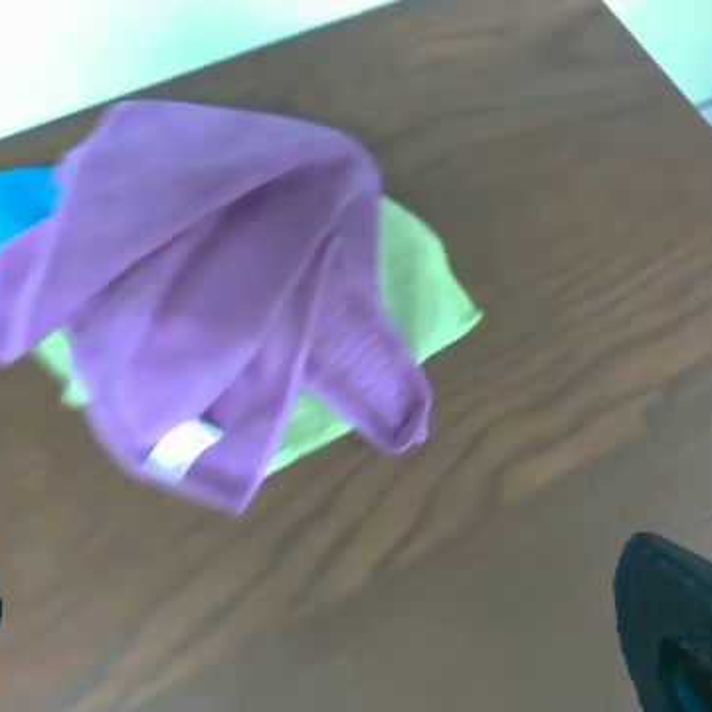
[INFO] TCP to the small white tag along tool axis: 0.20 metres.
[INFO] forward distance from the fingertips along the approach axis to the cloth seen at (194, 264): 0.23 metres.
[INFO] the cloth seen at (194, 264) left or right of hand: Left.
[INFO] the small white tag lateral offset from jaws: 0.06 metres to the left.
